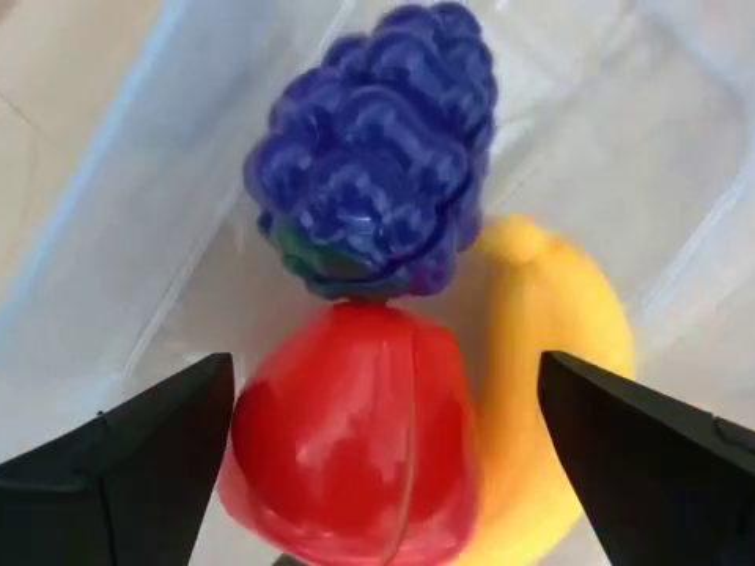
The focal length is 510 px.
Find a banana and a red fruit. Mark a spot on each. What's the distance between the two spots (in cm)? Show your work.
Banana: pixel (556, 312), depth ~ 11.3 cm
Red fruit: pixel (349, 470), depth ~ 9.1 cm
Offset in the image plane ~ 5.4 cm
Depth offset = 11.3 - 9.1 = 2.2 cm
Straight-line distance = sqrt(offset in the image plane**2 + depth offset**2) = sqrt(5.4**2 + 2.2**2) = 5.8 cm
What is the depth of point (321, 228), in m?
0.09
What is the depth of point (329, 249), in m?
0.09
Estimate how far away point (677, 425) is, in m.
0.07
